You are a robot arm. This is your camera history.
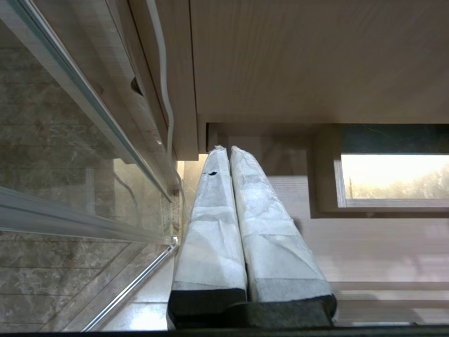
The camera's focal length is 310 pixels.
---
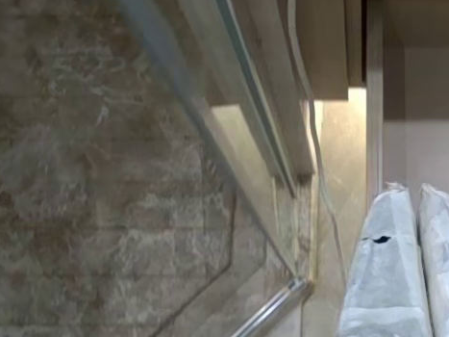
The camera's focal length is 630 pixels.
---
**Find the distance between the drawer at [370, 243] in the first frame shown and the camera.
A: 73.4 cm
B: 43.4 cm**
A: 73.4 cm

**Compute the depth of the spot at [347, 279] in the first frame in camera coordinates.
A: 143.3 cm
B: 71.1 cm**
B: 71.1 cm

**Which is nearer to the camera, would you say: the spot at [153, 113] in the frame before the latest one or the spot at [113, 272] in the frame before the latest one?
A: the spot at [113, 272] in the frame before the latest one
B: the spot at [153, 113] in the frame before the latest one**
B: the spot at [153, 113] in the frame before the latest one

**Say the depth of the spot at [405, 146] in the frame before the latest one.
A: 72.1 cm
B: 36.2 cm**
A: 72.1 cm

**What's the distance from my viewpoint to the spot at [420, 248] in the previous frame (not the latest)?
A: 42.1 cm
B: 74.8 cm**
B: 74.8 cm

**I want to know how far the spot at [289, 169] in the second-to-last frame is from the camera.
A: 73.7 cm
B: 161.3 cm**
A: 73.7 cm

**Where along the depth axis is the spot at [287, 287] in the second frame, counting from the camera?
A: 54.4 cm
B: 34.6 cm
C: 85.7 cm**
C: 85.7 cm

